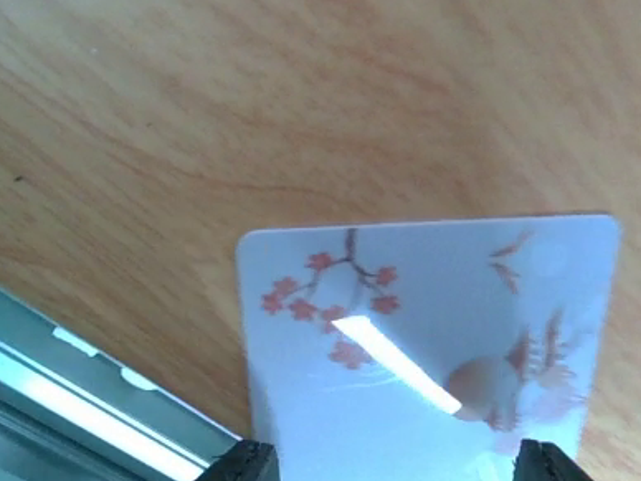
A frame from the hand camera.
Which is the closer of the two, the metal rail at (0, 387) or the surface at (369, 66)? the surface at (369, 66)
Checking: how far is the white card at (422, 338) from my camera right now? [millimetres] 93 mm
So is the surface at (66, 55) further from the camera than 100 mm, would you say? nope
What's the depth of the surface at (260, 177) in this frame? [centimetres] 8.2 cm
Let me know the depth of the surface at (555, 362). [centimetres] 9.6 cm
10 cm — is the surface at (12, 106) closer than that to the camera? yep
